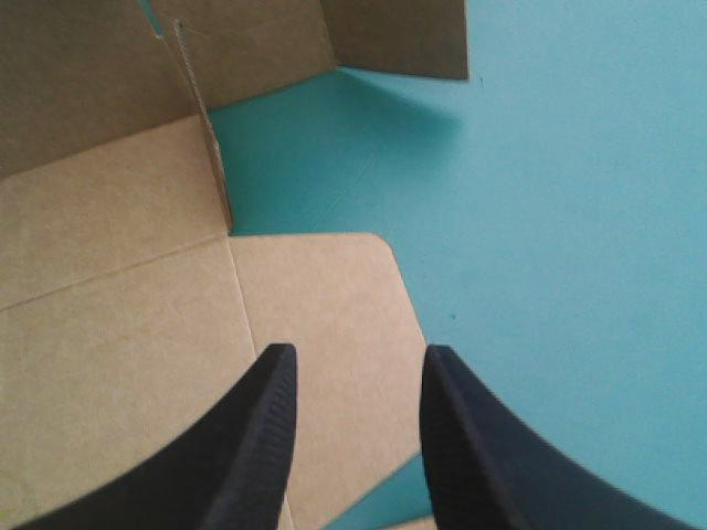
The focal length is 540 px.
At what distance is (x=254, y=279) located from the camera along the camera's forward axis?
0.339 meters

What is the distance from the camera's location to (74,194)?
1.215 ft

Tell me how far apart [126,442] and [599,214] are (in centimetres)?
30.7

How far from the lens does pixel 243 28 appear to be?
0.340 m

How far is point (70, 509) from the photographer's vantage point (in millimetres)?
62

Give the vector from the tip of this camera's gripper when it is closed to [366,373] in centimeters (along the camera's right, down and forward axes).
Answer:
(0.7, 4.5, 19.0)

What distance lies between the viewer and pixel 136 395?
1.040 ft

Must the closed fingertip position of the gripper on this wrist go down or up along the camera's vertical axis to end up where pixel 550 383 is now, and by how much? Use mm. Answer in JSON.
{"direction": "down", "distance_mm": 48}

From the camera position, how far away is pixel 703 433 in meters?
0.286

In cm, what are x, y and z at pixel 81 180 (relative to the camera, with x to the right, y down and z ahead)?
(-18.4, -4.0, 37.4)

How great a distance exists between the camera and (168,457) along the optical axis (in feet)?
0.246

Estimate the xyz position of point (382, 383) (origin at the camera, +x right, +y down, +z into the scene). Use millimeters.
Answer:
(17, 82, 309)

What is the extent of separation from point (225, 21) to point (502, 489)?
0.323 meters

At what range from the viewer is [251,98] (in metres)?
0.392

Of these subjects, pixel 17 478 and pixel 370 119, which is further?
pixel 370 119

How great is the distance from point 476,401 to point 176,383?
0.857 feet

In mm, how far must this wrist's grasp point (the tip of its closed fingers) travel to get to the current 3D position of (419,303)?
207

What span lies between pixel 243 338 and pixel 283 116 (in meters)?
0.158

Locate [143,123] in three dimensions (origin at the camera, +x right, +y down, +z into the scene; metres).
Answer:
(-0.144, -0.080, 0.378)

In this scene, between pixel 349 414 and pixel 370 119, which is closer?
pixel 349 414

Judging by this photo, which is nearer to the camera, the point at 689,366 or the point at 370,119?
the point at 689,366

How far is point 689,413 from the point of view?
290 millimetres

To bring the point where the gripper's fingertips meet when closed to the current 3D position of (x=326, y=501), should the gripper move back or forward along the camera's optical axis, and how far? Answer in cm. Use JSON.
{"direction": "forward", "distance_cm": 16.7}

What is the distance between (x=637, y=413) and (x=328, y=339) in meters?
0.172

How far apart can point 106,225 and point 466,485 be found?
1.091 feet
